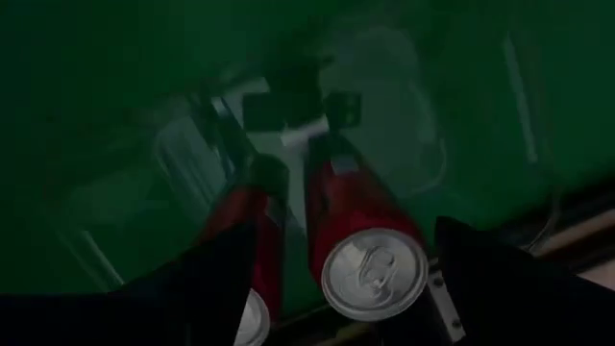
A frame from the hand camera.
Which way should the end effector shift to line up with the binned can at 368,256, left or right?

Right.

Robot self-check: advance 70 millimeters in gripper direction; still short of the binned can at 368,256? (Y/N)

N

